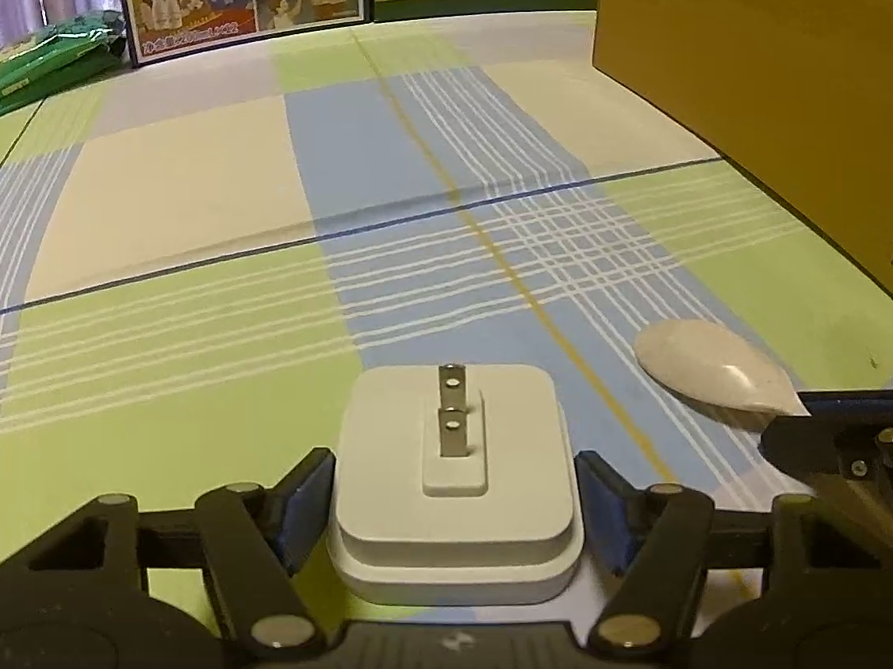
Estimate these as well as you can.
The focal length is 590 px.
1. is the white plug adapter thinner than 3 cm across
No
